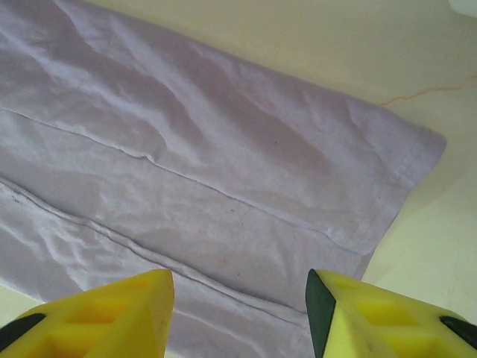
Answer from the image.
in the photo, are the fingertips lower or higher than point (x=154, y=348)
higher
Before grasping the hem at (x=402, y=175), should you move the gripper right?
yep
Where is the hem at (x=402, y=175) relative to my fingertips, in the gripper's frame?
12.7cm right; 2.7cm down; 13.7cm forward
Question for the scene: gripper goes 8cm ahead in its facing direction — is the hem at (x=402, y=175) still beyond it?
yep
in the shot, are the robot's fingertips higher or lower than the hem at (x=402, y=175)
lower
